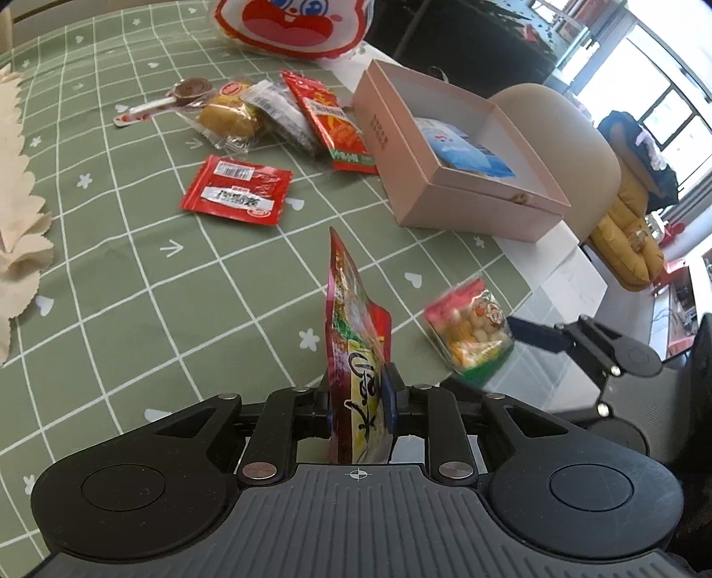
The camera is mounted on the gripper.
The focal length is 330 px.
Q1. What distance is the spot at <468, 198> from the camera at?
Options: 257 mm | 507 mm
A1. 257 mm

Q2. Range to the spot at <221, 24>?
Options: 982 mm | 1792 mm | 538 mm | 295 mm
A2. 295 mm

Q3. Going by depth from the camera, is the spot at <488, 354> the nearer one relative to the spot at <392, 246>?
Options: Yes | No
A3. Yes

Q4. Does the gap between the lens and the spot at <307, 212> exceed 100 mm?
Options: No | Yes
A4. Yes

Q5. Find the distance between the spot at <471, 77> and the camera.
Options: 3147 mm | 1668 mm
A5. 1668 mm

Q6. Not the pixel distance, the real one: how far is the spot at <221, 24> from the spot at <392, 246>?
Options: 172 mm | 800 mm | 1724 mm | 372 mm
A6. 372 mm

